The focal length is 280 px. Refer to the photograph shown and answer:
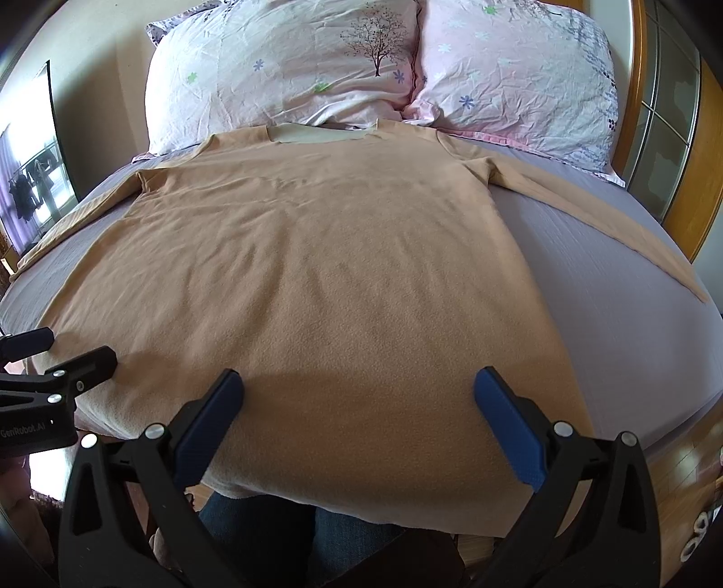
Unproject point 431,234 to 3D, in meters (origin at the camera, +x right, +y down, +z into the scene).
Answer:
(0.047, -0.040, 0.175)

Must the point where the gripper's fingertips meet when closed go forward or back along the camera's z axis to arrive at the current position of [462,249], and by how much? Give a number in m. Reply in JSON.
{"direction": "forward", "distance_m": 0.034}

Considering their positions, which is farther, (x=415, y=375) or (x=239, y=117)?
(x=239, y=117)

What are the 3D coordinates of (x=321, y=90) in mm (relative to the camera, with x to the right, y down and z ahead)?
(-60, -314, 338)

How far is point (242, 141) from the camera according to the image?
351 millimetres

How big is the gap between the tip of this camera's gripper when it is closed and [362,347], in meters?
0.018

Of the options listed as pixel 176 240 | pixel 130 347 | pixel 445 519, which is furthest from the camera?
pixel 176 240

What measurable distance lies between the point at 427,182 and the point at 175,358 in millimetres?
236

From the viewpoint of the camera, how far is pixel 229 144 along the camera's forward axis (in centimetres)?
34.7

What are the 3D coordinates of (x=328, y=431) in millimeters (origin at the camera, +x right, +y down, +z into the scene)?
(-12, 51, 92)

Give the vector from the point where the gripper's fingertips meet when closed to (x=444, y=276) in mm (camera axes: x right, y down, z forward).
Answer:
(45, -46, 17)

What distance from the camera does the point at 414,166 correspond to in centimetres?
26.1

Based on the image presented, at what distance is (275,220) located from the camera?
189mm

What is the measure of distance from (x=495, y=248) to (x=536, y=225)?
0.101m

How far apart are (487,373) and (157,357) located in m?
0.152

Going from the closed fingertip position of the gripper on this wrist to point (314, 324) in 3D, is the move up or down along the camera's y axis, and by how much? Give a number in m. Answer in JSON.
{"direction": "up", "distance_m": 0.022}

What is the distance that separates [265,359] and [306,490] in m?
0.058

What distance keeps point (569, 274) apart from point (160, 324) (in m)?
0.281

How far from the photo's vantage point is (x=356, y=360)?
0.113m

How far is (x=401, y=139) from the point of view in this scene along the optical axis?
0.334 meters

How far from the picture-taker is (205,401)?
0.077 meters

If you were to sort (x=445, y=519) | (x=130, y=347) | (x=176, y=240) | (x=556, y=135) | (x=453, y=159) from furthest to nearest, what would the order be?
1. (x=556, y=135)
2. (x=453, y=159)
3. (x=176, y=240)
4. (x=130, y=347)
5. (x=445, y=519)

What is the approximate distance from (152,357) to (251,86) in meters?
0.419

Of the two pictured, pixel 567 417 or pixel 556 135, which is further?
pixel 556 135

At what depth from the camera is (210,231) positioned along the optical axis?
18.4 cm

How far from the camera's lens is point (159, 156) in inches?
15.25
